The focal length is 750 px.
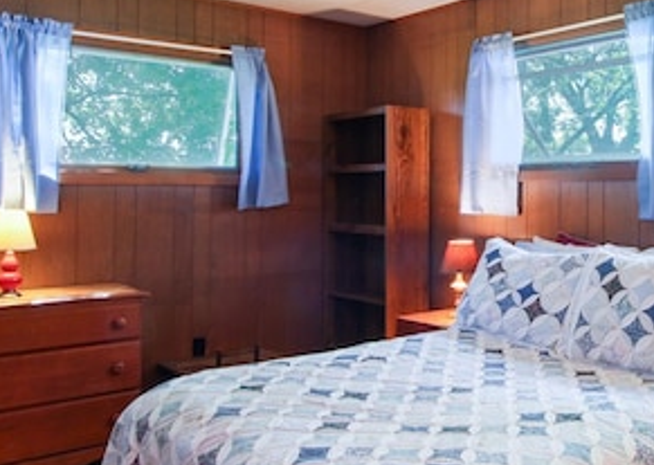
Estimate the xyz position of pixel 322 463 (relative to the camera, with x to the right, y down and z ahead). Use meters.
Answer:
(0.00, 0.49, 1.64)

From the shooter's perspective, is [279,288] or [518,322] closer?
[518,322]

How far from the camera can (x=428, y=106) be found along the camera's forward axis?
4.35m

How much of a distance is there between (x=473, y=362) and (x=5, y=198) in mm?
2340

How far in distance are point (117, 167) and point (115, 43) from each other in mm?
627

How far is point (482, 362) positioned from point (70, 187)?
240 centimetres

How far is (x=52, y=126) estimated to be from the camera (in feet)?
12.7

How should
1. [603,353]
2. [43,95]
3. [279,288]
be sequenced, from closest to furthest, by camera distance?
[603,353] < [43,95] < [279,288]

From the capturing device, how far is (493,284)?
2.93m

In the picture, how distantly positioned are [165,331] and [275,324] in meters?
0.63

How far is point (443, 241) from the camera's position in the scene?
13.9 ft

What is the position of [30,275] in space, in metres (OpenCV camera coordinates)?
(-1.37, 0.20, 3.94)

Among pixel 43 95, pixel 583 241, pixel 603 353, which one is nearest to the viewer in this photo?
pixel 603 353

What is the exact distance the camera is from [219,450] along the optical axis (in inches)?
73.0

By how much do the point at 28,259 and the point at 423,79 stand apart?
7.39 ft

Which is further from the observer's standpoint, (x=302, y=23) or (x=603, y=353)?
(x=302, y=23)

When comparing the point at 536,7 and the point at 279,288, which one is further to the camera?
the point at 279,288

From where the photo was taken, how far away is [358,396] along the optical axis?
2159 millimetres

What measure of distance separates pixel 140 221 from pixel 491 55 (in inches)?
79.4

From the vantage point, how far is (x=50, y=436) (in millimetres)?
3541

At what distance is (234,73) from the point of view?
4340mm

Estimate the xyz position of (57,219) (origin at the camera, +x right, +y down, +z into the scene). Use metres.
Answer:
(-1.27, -0.07, 3.99)

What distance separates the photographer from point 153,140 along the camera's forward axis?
4257 millimetres
